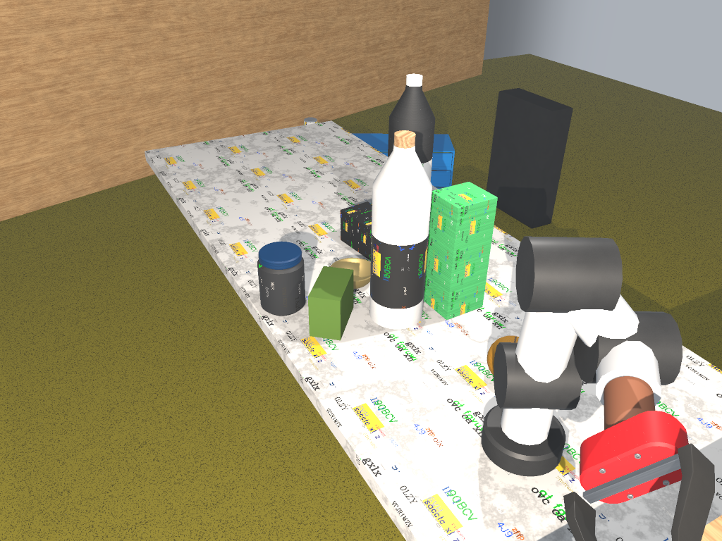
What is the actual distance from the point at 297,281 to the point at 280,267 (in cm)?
4.3

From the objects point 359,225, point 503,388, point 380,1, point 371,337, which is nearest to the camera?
point 503,388

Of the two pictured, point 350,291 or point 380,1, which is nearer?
point 350,291

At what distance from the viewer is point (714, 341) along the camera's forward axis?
8.335 ft

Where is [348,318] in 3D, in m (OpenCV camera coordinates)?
(-0.020, 0.079, 1.030)

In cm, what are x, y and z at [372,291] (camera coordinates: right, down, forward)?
(1.9, 3.4, 100.4)

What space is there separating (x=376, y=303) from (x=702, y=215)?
316.2cm

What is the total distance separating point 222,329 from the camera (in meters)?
2.569

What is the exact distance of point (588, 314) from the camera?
617 millimetres

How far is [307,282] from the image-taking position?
1125 mm

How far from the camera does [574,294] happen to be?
1.968 feet

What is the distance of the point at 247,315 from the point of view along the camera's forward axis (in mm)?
2654

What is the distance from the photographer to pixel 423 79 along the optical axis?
5.482 meters

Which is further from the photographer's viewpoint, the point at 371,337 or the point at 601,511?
the point at 371,337

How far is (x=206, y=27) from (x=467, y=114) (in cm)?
217.2

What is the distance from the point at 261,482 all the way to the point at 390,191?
1.321 meters

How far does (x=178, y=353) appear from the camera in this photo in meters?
2.435
